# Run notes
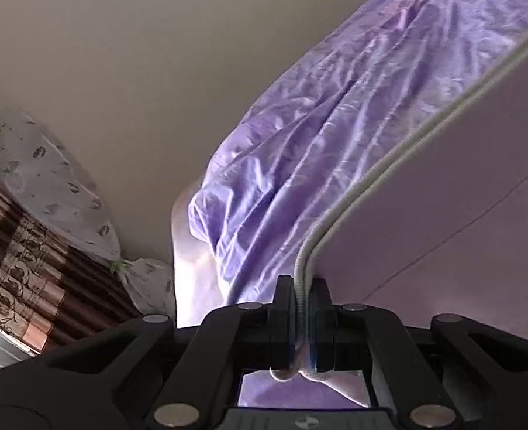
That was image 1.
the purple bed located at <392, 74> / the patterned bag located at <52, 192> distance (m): 1.5
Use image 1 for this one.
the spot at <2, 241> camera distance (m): 1.4
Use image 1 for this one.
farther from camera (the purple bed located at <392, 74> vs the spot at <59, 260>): spot at <59, 260>
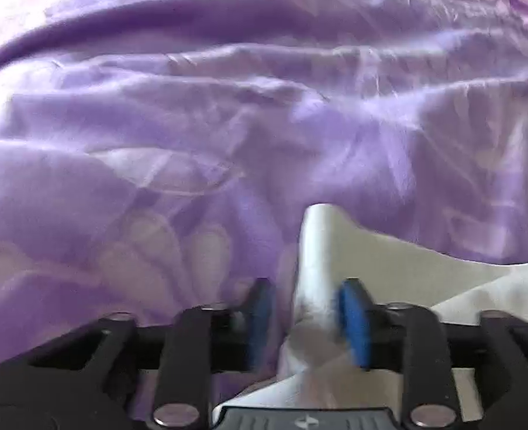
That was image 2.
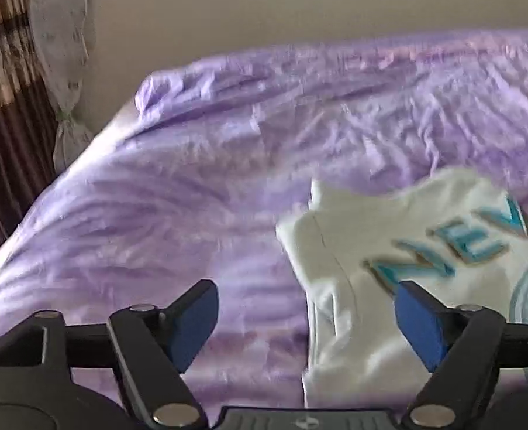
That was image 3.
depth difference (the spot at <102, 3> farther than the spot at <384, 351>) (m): 1.5
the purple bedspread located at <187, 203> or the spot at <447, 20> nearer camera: purple bedspread located at <187, 203>
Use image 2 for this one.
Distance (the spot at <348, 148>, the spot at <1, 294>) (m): 0.2
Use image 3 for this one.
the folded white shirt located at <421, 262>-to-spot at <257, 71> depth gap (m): 0.7
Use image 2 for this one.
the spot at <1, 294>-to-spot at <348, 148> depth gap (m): 0.1
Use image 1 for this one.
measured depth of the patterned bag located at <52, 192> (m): 1.7
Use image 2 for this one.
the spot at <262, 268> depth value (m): 0.2
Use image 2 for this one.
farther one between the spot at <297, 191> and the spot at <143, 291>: spot at <297, 191>
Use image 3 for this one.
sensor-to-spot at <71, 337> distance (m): 0.1
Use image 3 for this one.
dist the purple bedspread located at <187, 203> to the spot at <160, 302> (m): 0.2
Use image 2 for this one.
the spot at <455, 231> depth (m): 0.2
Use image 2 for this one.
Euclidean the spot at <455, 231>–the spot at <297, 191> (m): 0.1
